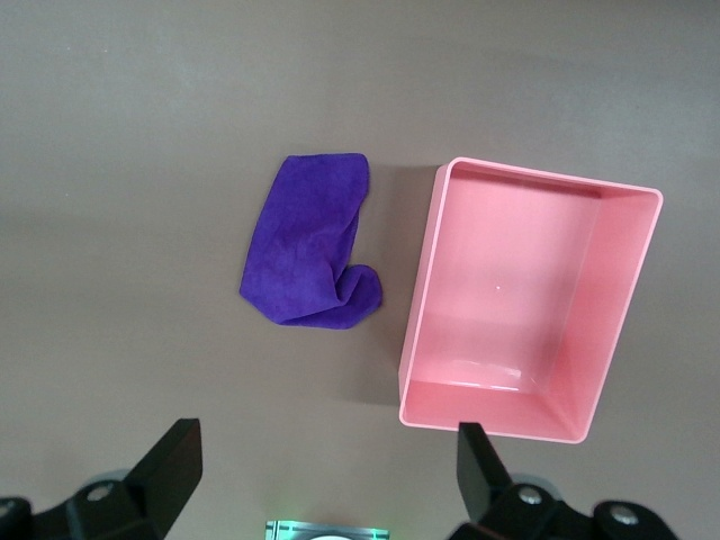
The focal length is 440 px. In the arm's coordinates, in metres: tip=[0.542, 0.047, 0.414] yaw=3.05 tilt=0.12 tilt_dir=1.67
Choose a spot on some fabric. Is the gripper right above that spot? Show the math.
Fabric: at (298, 278)
Where the gripper would land: (343, 244)
Offset right in the picture ≈ -0.059 m
Offset up in the picture ≈ -0.040 m
Picture right, in the arm's axes = (cos(yaw), sin(yaw)) = (cos(3.05), sin(3.05)) = (-0.996, 0.091)
Picture up, in the arm's axes = (-sin(yaw), cos(yaw)) = (-0.091, -0.996)
Move = offset right * picture right + offset up * picture up = -0.059 * (-0.996, 0.091) + (-0.040) * (-0.091, -0.996) = (0.062, 0.034) m
Target = tip + move = (0.542, 0.047) + (0.062, 0.034) = (0.604, 0.081) m
Length of the move = sqrt(0.062^2 + 0.034^2) = 0.071 m
Lined up (within 0.02 m)? 0.071 >= 0.02, so no
